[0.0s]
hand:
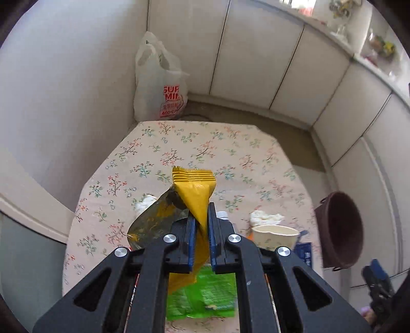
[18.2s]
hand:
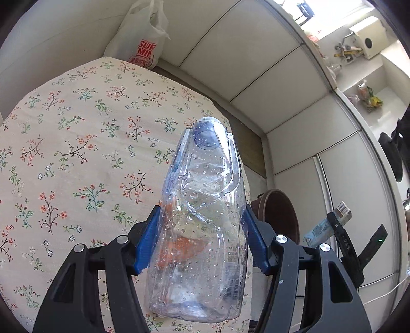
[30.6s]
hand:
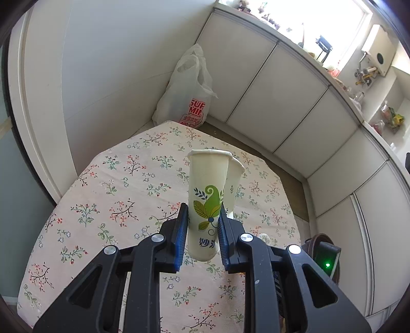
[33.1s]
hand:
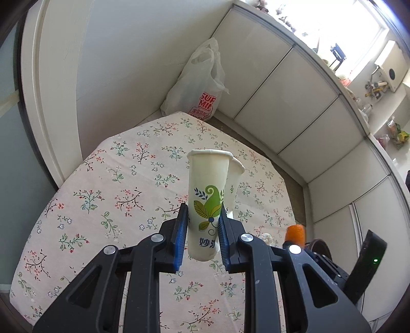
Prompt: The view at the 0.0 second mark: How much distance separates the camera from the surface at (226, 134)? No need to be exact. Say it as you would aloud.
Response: Forty-seven centimetres

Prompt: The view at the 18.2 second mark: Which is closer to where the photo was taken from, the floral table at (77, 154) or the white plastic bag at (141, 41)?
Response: The floral table

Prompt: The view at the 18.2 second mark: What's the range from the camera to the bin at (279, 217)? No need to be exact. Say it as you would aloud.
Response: Fifty-three centimetres

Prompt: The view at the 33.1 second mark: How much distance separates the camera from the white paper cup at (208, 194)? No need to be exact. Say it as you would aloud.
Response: Ten centimetres

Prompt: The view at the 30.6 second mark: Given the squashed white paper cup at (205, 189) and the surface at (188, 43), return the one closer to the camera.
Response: The squashed white paper cup at (205, 189)

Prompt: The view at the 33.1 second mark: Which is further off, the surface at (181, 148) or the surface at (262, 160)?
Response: The surface at (262, 160)

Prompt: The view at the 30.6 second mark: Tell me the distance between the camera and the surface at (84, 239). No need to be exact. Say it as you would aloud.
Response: Nineteen centimetres

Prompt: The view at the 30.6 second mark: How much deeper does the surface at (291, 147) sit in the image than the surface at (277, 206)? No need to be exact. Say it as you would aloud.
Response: Fifty-three centimetres

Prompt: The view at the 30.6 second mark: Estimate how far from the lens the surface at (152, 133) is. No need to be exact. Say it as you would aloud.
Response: Forty-two centimetres

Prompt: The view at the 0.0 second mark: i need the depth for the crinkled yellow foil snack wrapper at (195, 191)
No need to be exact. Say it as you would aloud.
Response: Eleven centimetres

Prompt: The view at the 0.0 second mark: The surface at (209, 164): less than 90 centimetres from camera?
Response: Yep

